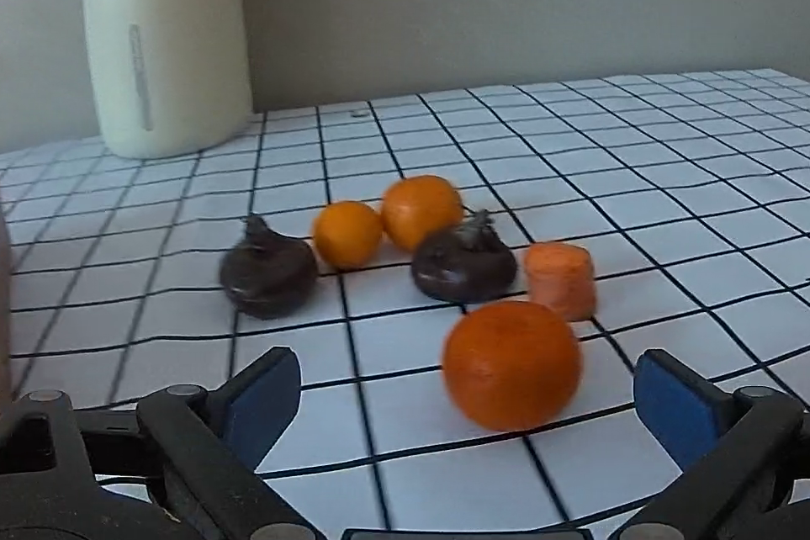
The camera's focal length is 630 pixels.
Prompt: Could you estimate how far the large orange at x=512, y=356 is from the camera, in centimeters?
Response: Close to 17.7 cm.

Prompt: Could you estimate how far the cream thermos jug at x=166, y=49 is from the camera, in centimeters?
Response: Close to 41.1 cm.

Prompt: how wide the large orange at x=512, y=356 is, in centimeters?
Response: Approximately 4.2 cm.

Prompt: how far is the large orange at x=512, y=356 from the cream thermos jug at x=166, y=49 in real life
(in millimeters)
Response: It comes to 366 mm.

